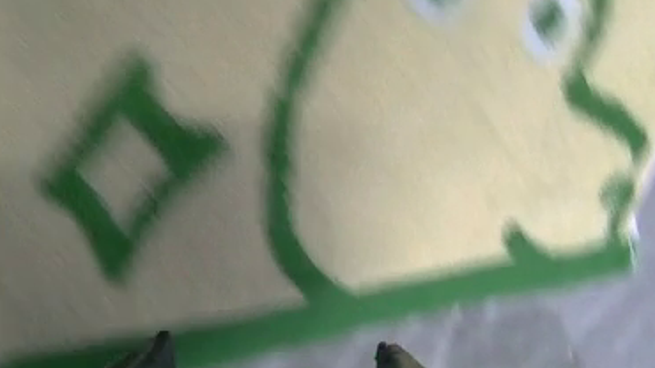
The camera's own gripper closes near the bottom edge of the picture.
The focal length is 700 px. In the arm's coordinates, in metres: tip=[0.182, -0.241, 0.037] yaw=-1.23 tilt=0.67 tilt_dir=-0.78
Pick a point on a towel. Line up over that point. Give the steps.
Towel: pixel (250, 98)
Going straight down, the gripper lands at: (209, 290)
Offset right in the picture ~ 0.013 m
Offset up in the picture ~ 0.045 m
Picture right, in the arm's axes = (cos(yaw), sin(yaw)) = (cos(-1.23), sin(-1.23)) = (0.334, -0.942)
Picture up, in the arm's axes = (-sin(yaw), cos(yaw)) = (0.942, 0.334)
Move = offset right * picture right + offset up * picture up = 0.013 * (0.334, -0.942) + 0.045 * (0.942, 0.334) = (0.047, 0.003) m
Target = tip + move = (0.182, -0.241) + (0.047, 0.003) = (0.229, -0.238) m
Distance to move = sqrt(0.047**2 + 0.003**2) = 0.047 m
Lined up to begin with (within 0.02 m)? 0.047 >= 0.02, so no
